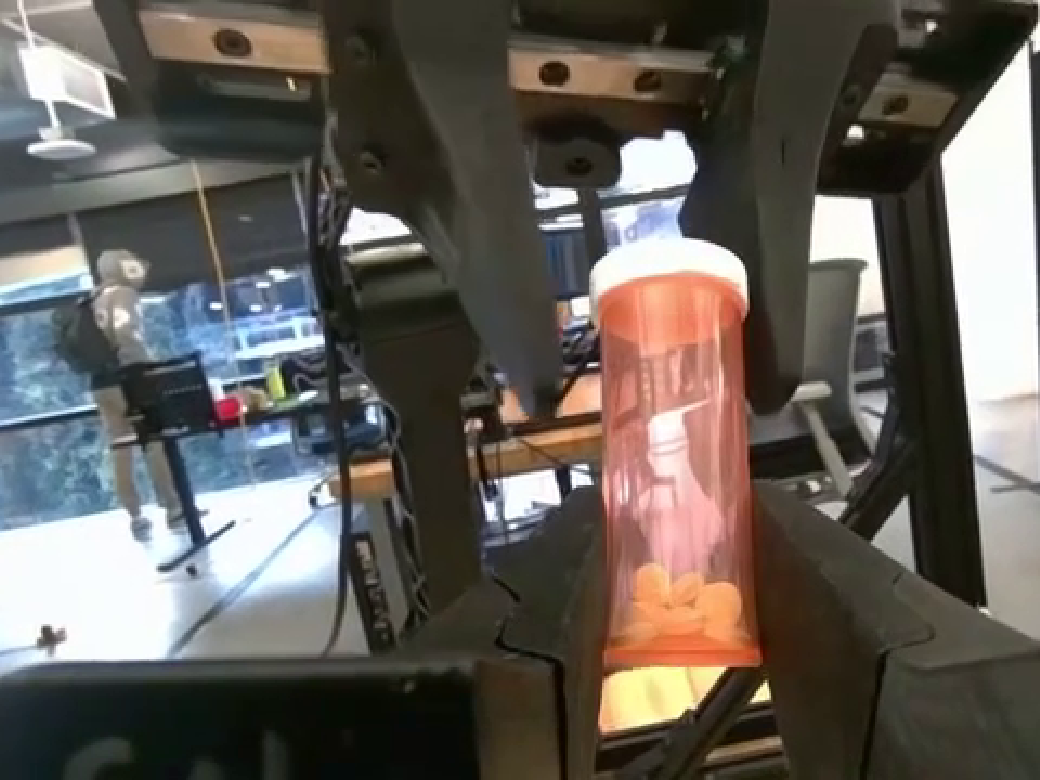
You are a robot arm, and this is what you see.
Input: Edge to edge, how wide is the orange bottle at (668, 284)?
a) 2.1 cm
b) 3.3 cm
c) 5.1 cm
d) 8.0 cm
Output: a
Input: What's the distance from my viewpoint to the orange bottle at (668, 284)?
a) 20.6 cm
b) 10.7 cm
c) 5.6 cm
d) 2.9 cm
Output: b
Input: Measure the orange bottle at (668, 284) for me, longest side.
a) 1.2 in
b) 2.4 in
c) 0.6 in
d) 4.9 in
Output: b
